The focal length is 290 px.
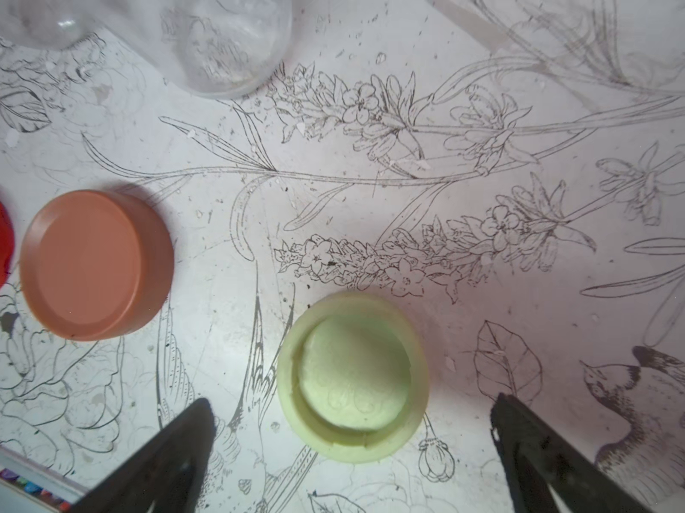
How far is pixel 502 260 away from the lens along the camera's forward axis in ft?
0.494

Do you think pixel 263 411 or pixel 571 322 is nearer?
pixel 571 322

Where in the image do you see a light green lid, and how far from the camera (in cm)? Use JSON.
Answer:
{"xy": [352, 376], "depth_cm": 15.6}

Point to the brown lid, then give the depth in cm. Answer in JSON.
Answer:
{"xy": [94, 263], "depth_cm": 17.0}

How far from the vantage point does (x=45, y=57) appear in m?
0.198

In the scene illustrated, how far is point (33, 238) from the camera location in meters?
0.175

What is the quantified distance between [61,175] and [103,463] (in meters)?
0.174

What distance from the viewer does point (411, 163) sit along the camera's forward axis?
0.522 ft

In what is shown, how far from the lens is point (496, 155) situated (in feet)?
0.498

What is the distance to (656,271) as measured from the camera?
0.455 ft

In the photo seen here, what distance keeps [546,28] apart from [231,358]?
0.246 meters

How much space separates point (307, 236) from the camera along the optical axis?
168mm

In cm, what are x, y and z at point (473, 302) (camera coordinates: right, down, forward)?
(7.1, 2.3, 15.3)

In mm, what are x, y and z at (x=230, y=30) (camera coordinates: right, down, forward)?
(-68, -129, 177)

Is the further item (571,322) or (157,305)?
(157,305)

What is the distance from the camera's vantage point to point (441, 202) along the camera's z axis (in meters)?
0.156

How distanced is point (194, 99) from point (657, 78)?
10.08 inches

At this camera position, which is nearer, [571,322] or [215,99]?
[571,322]

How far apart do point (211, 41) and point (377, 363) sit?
20.5 centimetres
